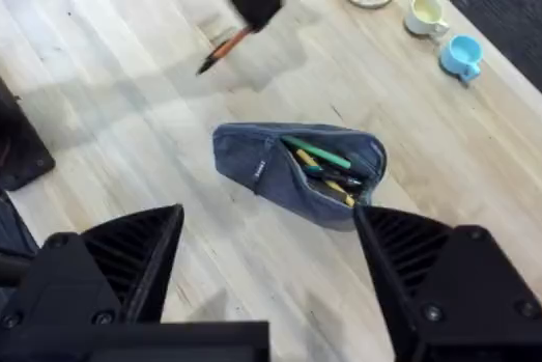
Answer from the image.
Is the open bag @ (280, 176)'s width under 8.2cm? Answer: No
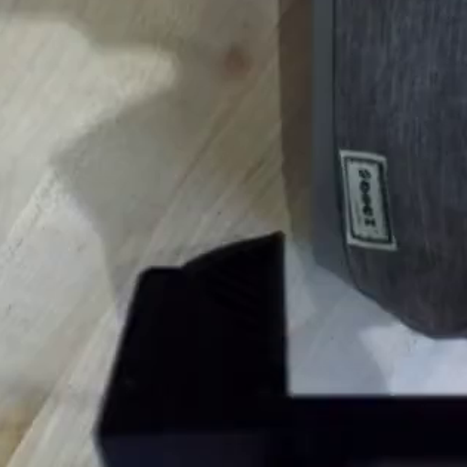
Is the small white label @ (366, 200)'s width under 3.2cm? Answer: Yes
